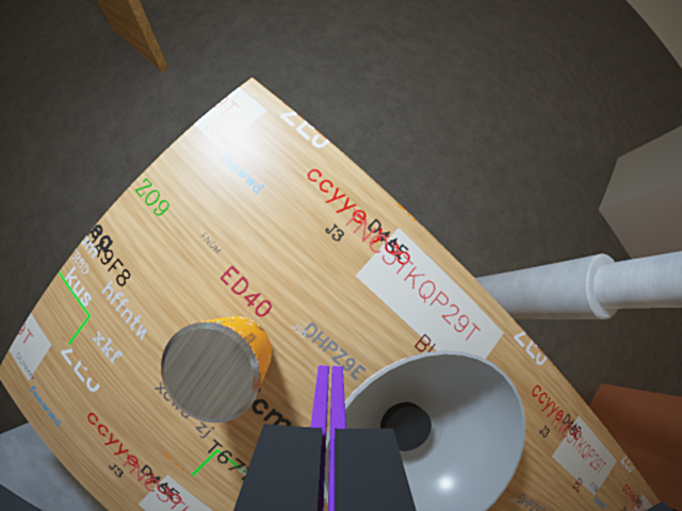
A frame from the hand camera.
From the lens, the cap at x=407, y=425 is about 11.7 inches away.
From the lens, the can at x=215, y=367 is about 7.4 inches away.
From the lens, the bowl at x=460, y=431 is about 12.3 inches away.
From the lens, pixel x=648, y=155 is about 43.4 inches away.
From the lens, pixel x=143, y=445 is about 10.8 inches away.
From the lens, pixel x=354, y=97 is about 46.6 inches away.
